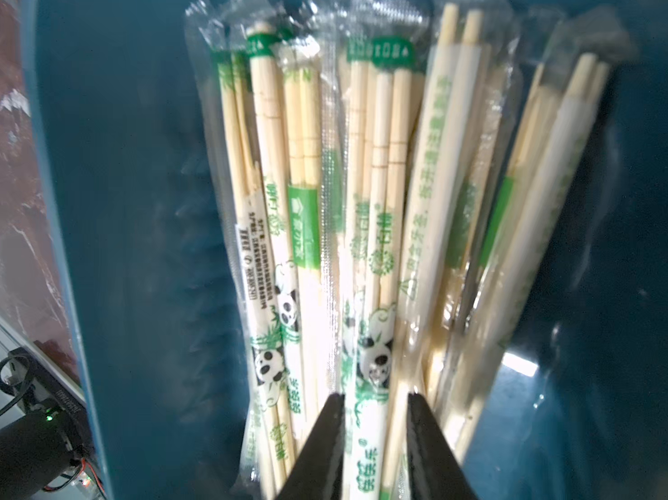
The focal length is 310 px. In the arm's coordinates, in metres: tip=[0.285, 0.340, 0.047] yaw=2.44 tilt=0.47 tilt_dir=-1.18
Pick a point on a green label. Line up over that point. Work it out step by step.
Green label: at (303, 197)
Where the gripper would land: (385, 388)
Error right in the picture: about -0.031 m
Error up in the picture: about 0.058 m
Picture right, in the arm's axes = (cos(yaw), sin(yaw)) = (cos(2.44), sin(2.44)) = (-0.764, 0.645)
Picture up, in the arm's axes = (-sin(yaw), cos(yaw)) = (-0.645, -0.764)
Move = error right * picture right + error up * picture up = -0.031 * (-0.764, 0.645) + 0.058 * (-0.645, -0.764) = (-0.014, -0.064) m
Target = tip + move = (0.285, 0.340) + (-0.014, -0.064) = (0.271, 0.276) m
Distance to move = sqrt((-0.014)^2 + (-0.064)^2) = 0.066 m
Lined up before moving (within 0.02 m)? 0.066 >= 0.02, so no
